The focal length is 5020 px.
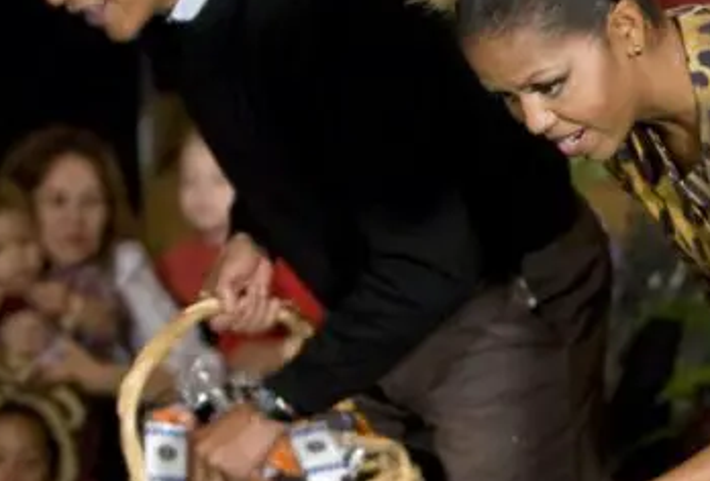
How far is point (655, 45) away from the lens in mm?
5293

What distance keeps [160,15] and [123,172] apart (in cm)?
347

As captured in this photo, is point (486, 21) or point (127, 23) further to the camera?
point (127, 23)

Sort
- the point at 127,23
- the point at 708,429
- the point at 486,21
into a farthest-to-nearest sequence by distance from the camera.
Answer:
the point at 708,429
the point at 127,23
the point at 486,21

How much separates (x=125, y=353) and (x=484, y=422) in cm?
245

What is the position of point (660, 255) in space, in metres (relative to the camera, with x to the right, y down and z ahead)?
(0.58, 0.03, 9.56)

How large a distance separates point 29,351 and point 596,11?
454 centimetres

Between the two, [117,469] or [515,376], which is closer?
[515,376]

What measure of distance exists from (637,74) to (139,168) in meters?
5.18

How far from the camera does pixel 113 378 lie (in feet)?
31.6

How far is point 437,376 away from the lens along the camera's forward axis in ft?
24.5

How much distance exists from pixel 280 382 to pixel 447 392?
28.2 inches

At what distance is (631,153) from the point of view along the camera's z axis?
5619mm

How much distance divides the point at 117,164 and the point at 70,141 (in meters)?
0.32

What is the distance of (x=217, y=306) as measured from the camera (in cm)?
683

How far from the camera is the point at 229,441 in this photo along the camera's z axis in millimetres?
6754

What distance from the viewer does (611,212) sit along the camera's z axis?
382 inches

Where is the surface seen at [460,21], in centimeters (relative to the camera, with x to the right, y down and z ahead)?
(11, -23, 536)

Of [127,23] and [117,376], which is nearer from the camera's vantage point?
[127,23]

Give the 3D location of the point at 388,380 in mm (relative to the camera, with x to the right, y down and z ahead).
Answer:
(50, 209, 7502)

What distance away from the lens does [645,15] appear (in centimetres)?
528

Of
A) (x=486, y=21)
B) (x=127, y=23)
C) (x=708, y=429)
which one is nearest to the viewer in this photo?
(x=486, y=21)

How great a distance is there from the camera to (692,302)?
9.26 metres
